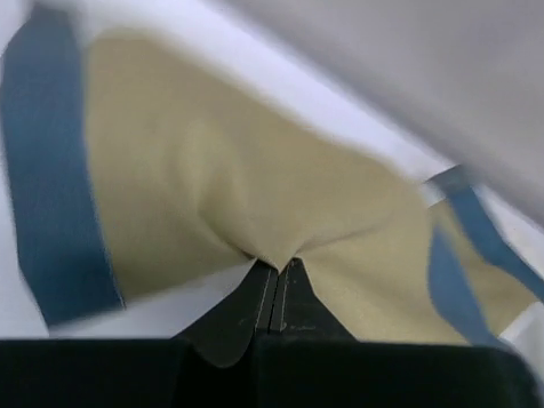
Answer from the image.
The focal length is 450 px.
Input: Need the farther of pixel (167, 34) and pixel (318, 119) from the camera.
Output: pixel (318, 119)
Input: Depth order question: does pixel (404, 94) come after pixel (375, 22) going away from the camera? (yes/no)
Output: yes
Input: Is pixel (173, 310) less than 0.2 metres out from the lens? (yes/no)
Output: no
